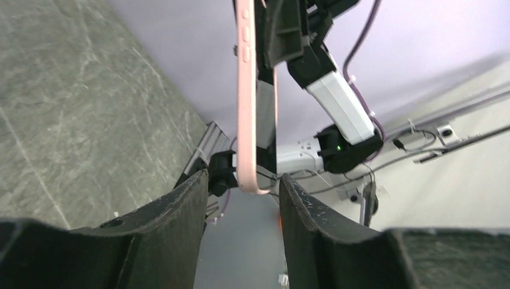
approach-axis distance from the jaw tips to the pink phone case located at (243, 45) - 7.2 cm
